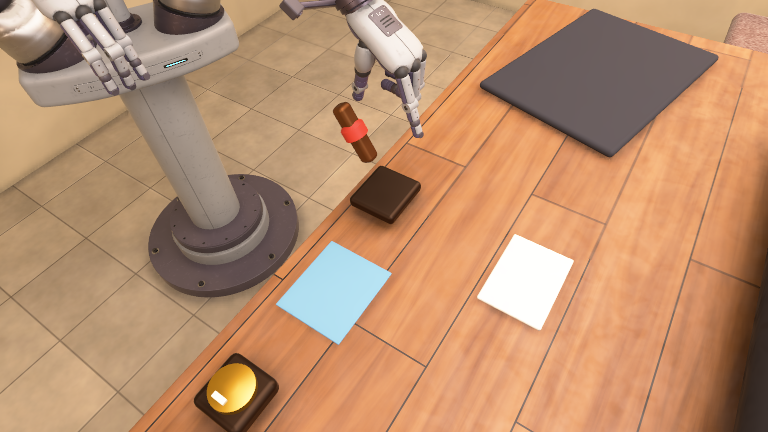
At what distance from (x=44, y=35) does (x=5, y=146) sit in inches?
47.83

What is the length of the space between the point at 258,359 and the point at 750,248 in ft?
2.539

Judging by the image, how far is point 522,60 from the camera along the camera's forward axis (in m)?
1.050

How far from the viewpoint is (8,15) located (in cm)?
93.9

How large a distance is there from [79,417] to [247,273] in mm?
616

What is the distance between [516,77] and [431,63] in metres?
1.468

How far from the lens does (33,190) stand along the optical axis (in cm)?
193.0

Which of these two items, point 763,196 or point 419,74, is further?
point 763,196

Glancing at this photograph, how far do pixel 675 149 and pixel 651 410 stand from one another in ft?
1.698

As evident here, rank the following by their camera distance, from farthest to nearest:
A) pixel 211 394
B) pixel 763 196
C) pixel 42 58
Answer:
pixel 42 58
pixel 763 196
pixel 211 394

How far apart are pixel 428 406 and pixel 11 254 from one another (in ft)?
6.008

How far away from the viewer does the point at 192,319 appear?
5.008 ft

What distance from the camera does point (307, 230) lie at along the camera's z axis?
174.1 centimetres

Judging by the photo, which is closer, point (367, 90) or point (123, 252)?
point (123, 252)

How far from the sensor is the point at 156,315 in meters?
1.541

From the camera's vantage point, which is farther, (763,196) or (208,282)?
(208,282)

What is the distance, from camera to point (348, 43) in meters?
2.547

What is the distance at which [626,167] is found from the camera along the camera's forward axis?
2.800ft

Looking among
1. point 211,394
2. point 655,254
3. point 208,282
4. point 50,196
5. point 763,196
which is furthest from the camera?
point 50,196

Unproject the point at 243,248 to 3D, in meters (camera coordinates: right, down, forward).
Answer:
(-0.484, 0.112, 1.597)

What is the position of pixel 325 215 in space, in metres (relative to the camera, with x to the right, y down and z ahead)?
(-0.225, -0.002, 1.783)

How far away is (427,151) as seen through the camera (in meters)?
0.901

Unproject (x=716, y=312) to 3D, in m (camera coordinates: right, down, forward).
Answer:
(0.478, 0.139, 0.667)
